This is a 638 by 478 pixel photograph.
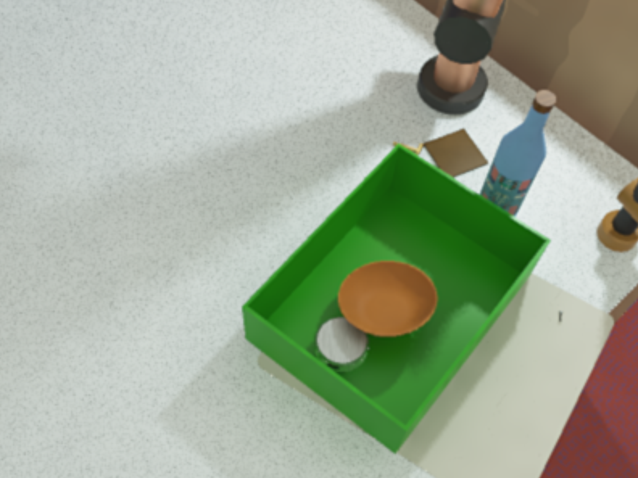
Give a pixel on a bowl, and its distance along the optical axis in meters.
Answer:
(387,298), 1.213 meters

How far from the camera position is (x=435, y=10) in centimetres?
165.6

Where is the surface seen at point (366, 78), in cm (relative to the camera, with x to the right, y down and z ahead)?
(9.5, -32.1, 149.6)

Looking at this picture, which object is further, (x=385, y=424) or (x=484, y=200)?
(x=484, y=200)

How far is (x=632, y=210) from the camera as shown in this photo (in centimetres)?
121.7

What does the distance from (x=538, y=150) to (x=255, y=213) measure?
492mm

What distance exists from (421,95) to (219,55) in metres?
0.412

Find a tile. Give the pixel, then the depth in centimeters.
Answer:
(456, 153), 139.8 centimeters

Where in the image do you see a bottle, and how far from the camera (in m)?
(519, 158), 1.153 m

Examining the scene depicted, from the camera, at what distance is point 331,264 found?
1262 mm

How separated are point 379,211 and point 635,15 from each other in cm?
54.8

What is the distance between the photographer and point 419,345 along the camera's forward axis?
119.0cm

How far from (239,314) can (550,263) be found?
1.797ft

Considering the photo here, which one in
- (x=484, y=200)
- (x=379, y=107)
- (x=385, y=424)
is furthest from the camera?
(x=379, y=107)

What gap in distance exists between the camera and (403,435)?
1.014 m

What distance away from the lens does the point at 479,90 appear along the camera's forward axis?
1.443 m

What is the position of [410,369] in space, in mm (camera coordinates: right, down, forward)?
(145, 209, 1167)

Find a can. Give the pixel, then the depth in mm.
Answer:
[340, 345], 1146 mm

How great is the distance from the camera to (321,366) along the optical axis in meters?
1.040

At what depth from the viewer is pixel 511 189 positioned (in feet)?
3.967

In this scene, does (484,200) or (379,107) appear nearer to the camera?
(484,200)
